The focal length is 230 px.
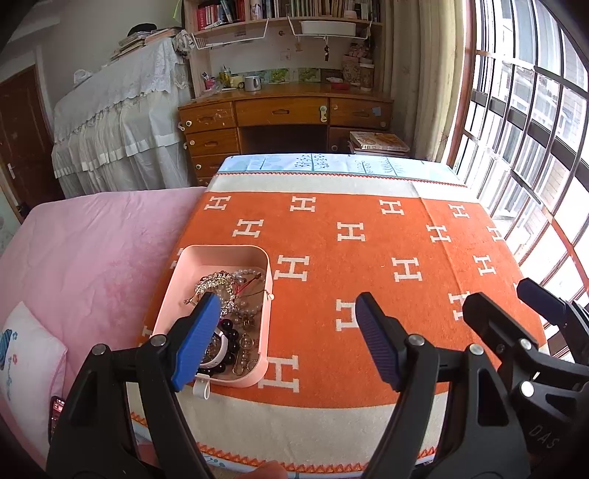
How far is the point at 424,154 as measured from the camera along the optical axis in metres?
0.73

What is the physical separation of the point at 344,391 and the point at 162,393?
0.22 m

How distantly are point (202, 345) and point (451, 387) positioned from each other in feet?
0.34

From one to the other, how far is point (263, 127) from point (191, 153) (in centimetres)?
48.2

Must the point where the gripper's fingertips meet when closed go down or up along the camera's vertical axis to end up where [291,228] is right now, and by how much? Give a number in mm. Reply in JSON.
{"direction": "up", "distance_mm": 39}

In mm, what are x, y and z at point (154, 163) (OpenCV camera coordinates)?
(-854, -428, 1205)

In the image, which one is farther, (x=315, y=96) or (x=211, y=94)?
(x=211, y=94)

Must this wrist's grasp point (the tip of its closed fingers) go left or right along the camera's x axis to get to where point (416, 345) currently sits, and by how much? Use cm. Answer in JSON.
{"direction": "right", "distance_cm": 4.9}

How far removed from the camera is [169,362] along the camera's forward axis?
63mm

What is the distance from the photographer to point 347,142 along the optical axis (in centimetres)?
113.4

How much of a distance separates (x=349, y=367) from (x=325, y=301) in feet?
0.31

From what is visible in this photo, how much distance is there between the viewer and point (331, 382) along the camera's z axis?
20.7cm

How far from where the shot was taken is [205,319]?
0.305 ft

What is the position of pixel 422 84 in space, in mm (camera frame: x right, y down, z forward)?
(535, -588, 646)

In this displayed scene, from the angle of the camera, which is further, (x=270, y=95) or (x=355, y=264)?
(x=270, y=95)

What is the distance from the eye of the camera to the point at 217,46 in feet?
3.35

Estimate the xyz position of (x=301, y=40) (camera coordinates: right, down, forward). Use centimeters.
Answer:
(8.7, -131.9, 115.5)

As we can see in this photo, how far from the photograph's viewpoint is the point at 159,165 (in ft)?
3.96

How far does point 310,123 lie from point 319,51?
694mm

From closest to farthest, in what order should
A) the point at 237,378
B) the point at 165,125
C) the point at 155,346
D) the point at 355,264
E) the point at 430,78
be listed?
the point at 155,346 → the point at 237,378 → the point at 355,264 → the point at 430,78 → the point at 165,125

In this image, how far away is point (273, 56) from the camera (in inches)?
49.36

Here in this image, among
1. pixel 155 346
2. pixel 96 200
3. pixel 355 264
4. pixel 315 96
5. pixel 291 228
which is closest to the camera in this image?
pixel 155 346

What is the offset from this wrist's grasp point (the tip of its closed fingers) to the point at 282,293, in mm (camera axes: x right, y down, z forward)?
(-9, 50, 166)

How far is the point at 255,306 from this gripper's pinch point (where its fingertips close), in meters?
0.17

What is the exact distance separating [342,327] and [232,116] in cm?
118.1

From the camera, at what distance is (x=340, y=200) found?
1.419 feet
